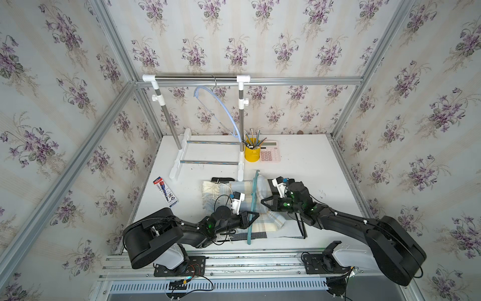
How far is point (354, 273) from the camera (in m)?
0.727
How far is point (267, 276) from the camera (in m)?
0.727
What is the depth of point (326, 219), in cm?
59.0
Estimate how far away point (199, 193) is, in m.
0.951
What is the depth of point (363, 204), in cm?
97.1
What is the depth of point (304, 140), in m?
1.228
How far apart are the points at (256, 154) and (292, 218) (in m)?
0.406
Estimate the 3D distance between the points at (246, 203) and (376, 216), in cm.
65.8
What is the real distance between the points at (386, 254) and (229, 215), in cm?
44.4
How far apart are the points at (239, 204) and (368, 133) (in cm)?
79.4
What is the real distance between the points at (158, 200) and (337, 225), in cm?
80.4
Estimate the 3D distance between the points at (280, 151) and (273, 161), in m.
0.103
